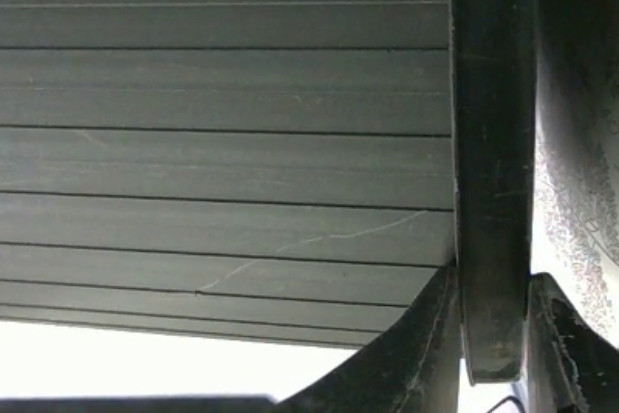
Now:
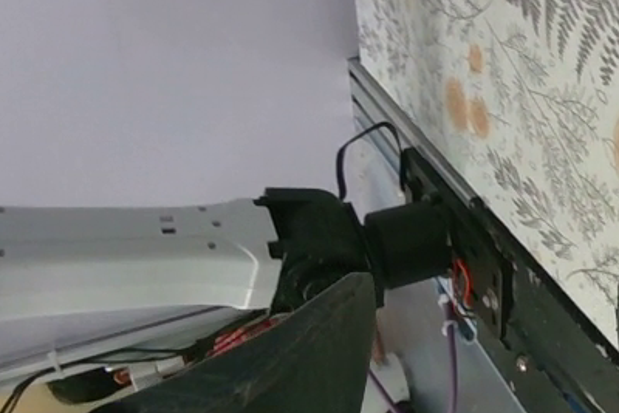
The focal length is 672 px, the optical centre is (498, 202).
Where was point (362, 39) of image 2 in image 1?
hidden
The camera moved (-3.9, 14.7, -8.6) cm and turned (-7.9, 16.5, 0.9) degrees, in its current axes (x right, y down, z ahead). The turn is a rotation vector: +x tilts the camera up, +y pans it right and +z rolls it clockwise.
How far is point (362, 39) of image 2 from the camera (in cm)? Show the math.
Match in image 1: hidden, so can't triangulate
Depth ≈ 67.5 cm
